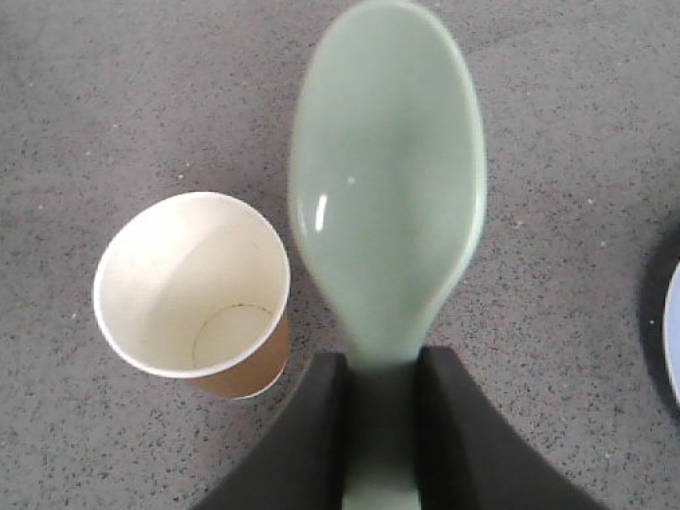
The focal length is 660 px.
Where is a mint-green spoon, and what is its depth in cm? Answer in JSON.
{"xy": [388, 152], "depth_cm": 12.3}
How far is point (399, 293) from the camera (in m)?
0.12
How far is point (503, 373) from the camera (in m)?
0.41
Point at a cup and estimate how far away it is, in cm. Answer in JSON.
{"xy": [192, 279], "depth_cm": 37.9}
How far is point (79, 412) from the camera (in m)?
0.40
